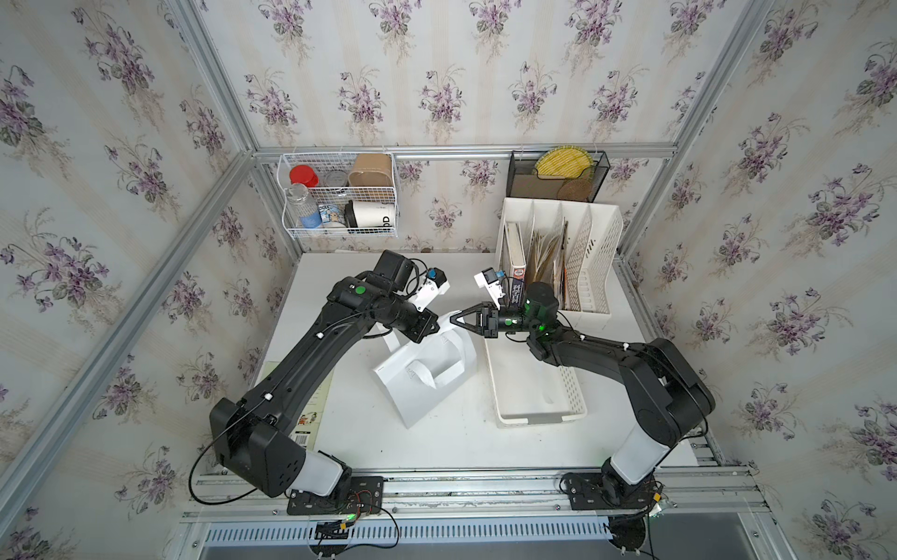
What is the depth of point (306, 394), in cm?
50.9
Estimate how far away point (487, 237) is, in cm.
123.6
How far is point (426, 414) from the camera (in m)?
0.867
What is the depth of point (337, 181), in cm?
94.1
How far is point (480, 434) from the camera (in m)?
0.836
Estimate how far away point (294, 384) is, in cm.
43.6
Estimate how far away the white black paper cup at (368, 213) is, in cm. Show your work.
True size ~ 13.7 cm
Edges: (343, 213), (394, 213)
Size in pixels = 394 - 343 = 51 px
Focal length ~ 340 px
Distance = focal length * true size / size in pixels = 340 * 13.7 / 51 = 91.3 cm
